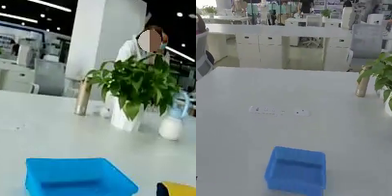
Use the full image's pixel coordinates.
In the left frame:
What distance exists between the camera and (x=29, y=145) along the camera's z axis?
19.90 inches

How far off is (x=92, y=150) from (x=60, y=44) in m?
4.744

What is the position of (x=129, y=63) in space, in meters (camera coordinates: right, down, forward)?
(0.137, -0.141, 0.840)

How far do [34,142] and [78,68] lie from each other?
308.3cm

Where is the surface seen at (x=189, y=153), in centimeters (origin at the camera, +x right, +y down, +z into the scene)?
(37.5, 21.6, 73.6)

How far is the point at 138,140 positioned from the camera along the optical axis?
77.2cm

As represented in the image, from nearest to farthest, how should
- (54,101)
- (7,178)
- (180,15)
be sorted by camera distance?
(7,178) → (54,101) → (180,15)

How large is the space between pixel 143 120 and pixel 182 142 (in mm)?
321

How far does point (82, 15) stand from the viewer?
3600 mm

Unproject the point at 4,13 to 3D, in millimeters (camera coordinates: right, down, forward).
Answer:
(-2313, -2196, 4472)

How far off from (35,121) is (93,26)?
114.33 inches

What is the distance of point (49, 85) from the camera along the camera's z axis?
2.714 meters

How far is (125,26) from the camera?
3.357 metres

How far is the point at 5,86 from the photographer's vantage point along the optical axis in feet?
8.892

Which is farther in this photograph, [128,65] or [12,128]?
[128,65]

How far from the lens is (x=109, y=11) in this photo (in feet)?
10.376

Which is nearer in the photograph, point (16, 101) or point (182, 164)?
point (182, 164)

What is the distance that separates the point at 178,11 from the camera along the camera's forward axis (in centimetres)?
376.0

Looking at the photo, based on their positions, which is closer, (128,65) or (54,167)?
(54,167)

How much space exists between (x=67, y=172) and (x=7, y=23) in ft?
16.816

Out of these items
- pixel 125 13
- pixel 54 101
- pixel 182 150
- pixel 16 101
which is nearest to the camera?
pixel 182 150

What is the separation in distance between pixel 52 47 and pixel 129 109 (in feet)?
14.918

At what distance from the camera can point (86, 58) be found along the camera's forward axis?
11.150 feet
